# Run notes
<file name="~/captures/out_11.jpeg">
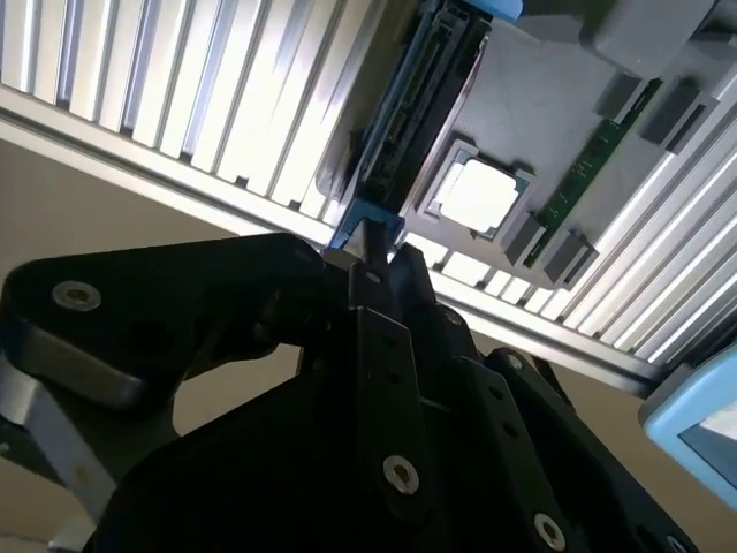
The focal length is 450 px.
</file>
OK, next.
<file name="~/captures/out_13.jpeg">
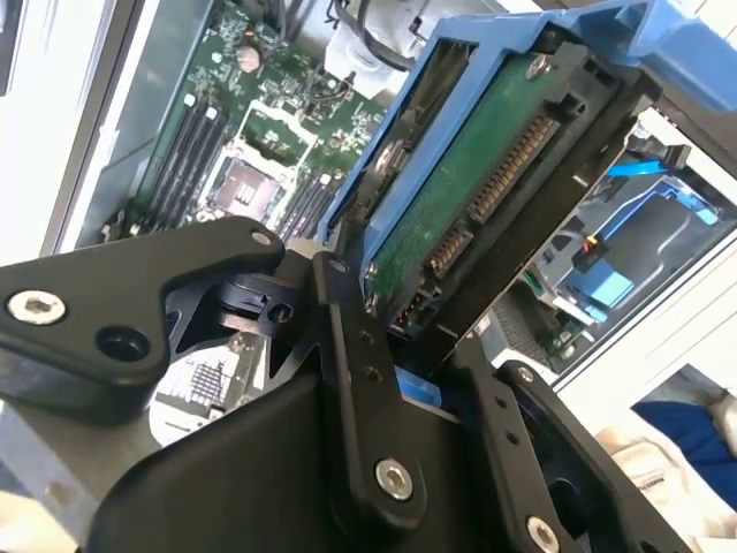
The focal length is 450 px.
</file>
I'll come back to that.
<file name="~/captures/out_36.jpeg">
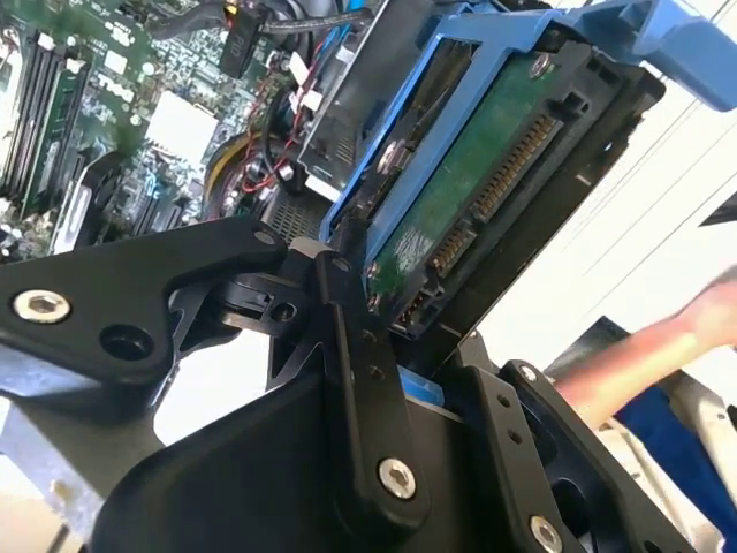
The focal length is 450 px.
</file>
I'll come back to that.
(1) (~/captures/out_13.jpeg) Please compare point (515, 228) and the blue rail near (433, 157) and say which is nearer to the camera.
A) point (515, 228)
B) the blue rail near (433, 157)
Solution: A)
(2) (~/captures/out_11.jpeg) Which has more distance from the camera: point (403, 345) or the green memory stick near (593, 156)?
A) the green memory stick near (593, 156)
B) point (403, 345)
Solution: A)
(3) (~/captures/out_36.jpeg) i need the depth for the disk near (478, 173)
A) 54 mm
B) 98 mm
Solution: B)
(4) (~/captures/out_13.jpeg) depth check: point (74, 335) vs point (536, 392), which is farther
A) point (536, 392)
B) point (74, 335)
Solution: A)
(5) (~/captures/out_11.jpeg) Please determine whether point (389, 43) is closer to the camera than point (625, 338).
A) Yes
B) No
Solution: A)
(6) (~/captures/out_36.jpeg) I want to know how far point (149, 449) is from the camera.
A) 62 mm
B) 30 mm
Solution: A)
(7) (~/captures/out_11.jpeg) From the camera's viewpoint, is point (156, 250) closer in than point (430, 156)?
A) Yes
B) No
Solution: A)
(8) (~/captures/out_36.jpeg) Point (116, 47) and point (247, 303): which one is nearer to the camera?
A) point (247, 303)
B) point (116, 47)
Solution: A)
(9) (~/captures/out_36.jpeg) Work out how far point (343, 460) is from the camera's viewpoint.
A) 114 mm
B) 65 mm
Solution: B)
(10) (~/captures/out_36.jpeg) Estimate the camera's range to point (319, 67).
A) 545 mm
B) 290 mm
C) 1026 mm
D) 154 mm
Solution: B)
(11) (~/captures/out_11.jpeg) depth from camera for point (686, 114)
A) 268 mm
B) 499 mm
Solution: A)
